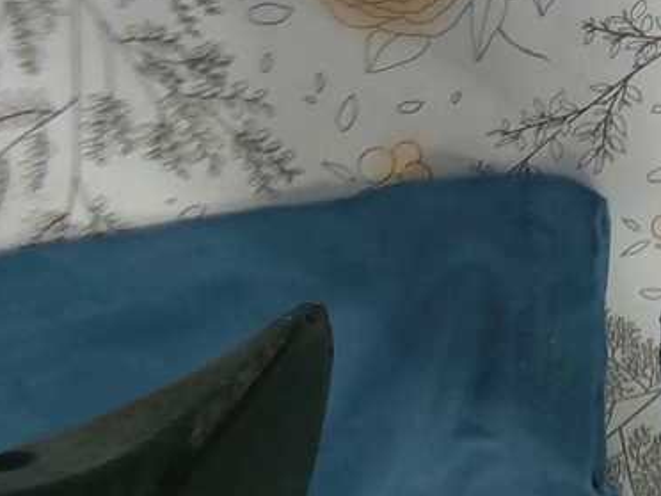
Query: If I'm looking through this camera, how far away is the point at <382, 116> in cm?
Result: 18.0 cm or so.
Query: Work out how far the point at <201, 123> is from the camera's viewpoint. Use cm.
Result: 19.3 cm, roughly.
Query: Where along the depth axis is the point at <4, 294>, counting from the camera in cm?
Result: About 22.7 cm from the camera.
